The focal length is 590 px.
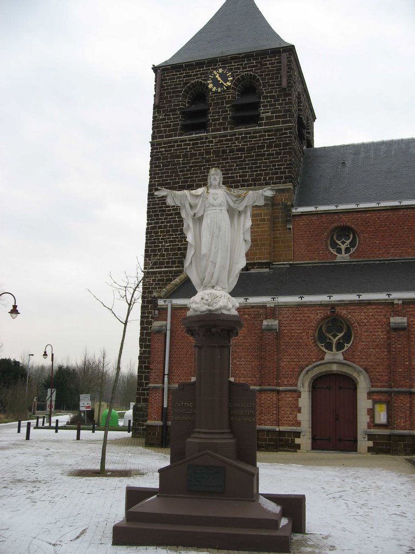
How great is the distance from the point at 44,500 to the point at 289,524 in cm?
490

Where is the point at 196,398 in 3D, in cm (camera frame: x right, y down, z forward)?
(-17, 186, 905)

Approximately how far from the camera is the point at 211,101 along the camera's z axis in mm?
27391

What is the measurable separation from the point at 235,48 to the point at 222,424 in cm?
2294

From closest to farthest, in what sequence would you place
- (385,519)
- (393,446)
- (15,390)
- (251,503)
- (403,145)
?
(251,503), (385,519), (393,446), (403,145), (15,390)

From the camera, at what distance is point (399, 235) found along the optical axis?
22969 mm

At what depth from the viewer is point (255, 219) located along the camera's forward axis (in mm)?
24766

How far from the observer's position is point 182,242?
26234 millimetres

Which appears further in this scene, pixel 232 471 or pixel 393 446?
pixel 393 446

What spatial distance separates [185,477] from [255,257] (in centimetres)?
1616

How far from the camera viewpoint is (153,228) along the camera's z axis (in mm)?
26984

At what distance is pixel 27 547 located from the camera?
755 centimetres

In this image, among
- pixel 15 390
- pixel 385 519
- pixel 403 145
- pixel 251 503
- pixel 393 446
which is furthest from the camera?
pixel 15 390

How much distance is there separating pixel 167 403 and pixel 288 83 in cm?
1491

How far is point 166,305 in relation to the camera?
22359 mm

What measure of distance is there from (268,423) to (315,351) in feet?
9.67

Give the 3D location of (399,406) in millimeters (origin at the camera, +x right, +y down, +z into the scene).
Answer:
(6222, 4175, 19109)

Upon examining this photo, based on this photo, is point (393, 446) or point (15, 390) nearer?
point (393, 446)

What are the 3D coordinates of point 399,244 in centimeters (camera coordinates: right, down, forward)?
(743, -125, 2288)

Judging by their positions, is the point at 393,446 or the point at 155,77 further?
the point at 155,77

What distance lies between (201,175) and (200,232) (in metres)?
17.0

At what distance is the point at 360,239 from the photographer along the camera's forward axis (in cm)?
2338

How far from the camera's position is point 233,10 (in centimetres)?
3125
